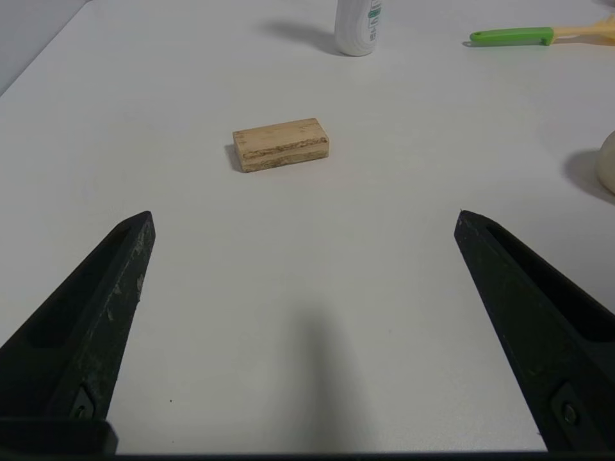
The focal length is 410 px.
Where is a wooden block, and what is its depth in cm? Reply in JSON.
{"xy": [280, 143], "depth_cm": 32.3}
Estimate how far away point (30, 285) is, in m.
0.268
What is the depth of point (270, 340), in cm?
23.3
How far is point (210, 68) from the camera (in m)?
0.454
